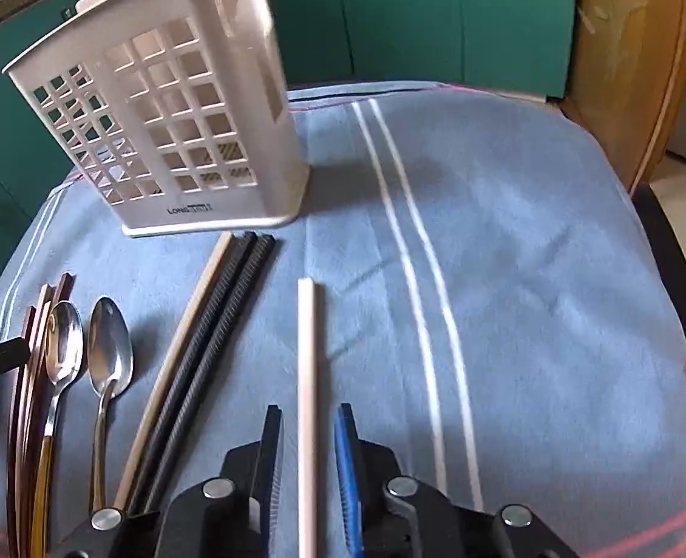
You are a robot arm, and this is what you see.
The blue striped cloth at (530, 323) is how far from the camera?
About 16.5 centimeters
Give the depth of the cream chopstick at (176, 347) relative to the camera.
About 17.7 centimeters
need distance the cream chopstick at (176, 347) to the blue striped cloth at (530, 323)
About 17.8 centimeters
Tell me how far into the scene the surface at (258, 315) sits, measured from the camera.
About 18.9 centimeters
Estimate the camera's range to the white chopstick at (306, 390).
About 15.9 centimeters
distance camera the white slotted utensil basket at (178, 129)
About 17.1 centimeters
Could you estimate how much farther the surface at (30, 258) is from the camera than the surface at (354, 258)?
About 5.2 centimeters
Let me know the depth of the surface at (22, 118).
About 46.0 centimeters
